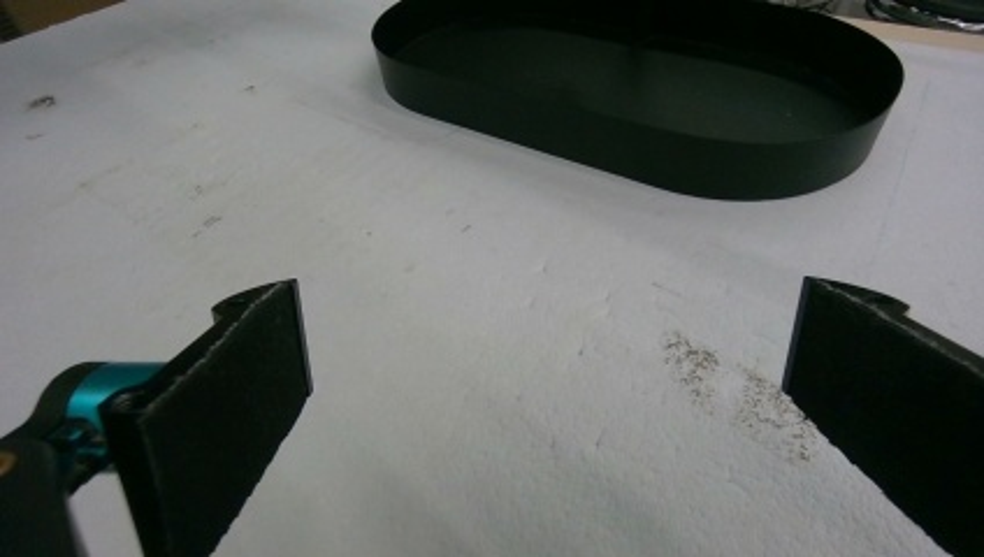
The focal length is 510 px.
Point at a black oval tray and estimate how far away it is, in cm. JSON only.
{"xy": [722, 98], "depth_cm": 27.7}
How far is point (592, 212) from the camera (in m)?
0.223
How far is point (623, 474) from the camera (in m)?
0.144
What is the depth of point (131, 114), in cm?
33.3
